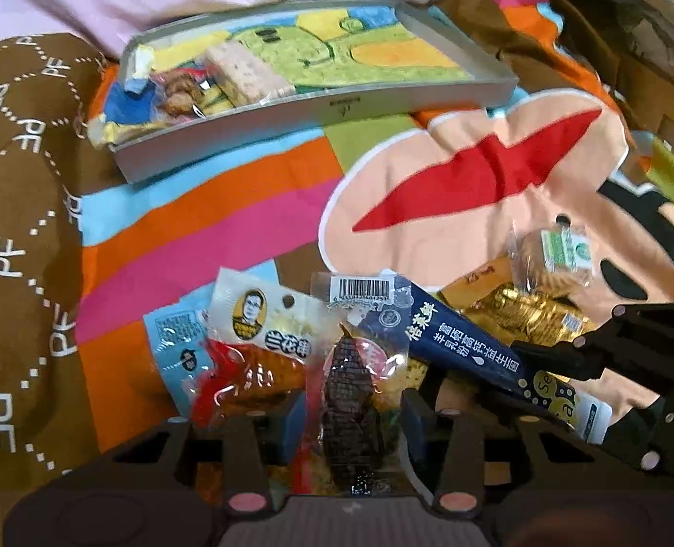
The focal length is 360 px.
The z-distance from the camera to the spot at <443, 34> is 34.4 cm.
Seen from the camera, of the spot at <319, 352> and the spot at <467, 212> the further one is the spot at <467, 212>.
The spot at <83, 399> has a depth from the camera of 15.9 cm.
